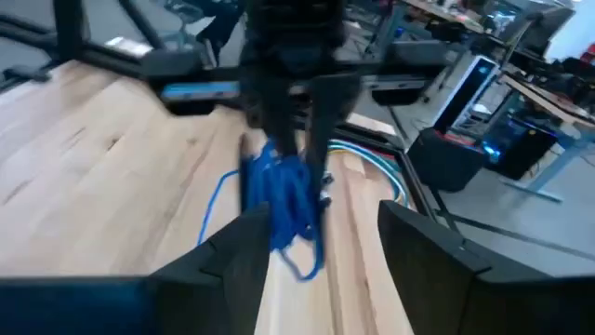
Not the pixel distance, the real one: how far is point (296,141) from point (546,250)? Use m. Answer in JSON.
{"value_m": 2.64}
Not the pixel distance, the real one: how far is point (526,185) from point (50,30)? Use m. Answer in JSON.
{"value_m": 3.50}
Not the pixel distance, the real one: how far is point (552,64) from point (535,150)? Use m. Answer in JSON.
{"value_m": 1.08}
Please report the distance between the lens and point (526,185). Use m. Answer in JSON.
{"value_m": 2.81}
